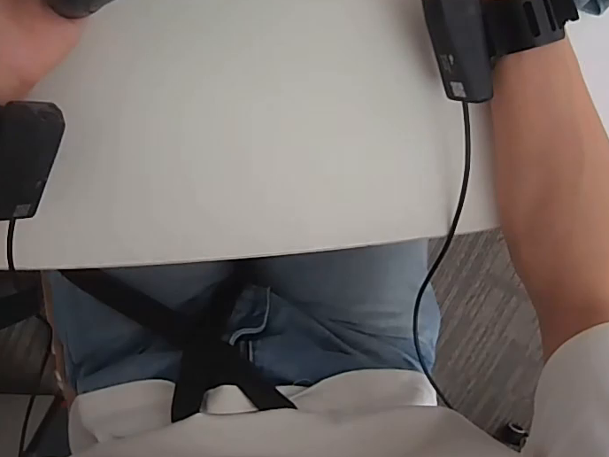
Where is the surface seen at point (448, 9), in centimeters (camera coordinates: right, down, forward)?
(8.5, -12.5, 29.2)

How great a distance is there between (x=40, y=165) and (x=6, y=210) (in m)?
0.037

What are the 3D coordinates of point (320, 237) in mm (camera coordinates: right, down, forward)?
(10, 6, 366)

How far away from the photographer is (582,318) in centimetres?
32.8

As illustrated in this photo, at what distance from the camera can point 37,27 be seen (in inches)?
10.03

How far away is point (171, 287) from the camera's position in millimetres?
483

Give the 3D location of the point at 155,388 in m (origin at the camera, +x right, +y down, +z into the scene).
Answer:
(-0.118, 0.132, 0.417)

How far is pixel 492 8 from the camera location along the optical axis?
0.300 m

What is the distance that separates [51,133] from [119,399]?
0.255 m

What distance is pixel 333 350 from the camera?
0.506 m

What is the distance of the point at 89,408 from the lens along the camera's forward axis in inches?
16.91

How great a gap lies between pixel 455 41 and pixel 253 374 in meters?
0.284

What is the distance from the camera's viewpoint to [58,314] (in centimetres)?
50.9

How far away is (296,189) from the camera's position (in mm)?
362

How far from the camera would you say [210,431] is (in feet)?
1.272
